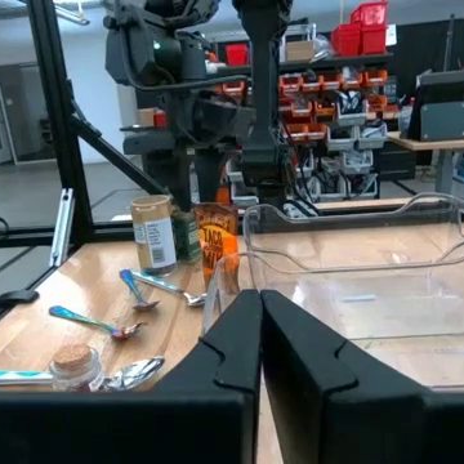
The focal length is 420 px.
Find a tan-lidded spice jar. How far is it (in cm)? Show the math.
Location: (76, 369)
Edge pixels: (49, 367), (101, 367)
Apparent size = 101 - 49 = 52 px
Actual size ≈ 4.1 cm
Distance from the camera = focal length * actual size / apparent size = 420 * 4.1 / 52 = 33.1 cm
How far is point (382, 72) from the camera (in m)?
2.139
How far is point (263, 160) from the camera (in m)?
0.704
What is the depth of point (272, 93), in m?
0.704
